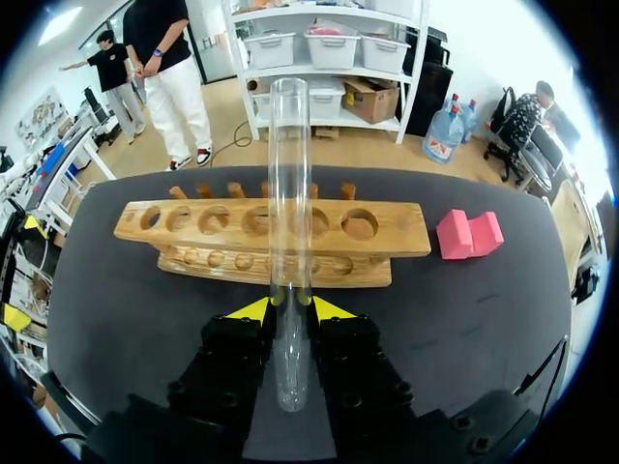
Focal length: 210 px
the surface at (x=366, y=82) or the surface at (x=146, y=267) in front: The surface at (x=146, y=267).
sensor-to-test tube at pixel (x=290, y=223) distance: 10 cm.
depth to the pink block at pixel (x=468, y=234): 16 cm.
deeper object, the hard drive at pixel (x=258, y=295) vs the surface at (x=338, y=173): No hard drive visible.
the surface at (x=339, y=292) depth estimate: 18 cm.
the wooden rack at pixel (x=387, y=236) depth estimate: 11 cm.
